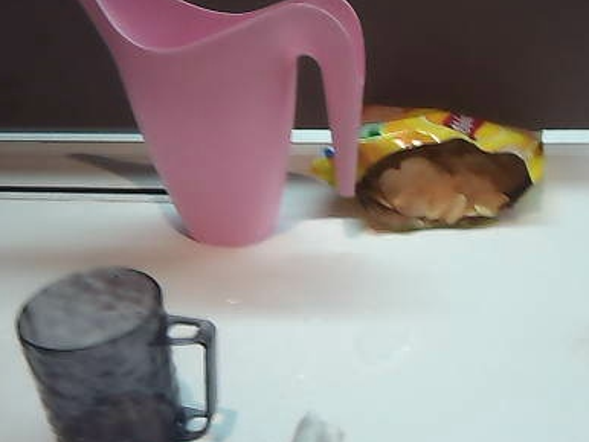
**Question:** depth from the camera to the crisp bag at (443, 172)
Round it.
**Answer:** 65cm

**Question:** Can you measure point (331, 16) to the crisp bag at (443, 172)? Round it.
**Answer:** 21cm

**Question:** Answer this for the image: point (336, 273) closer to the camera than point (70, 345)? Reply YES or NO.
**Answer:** NO

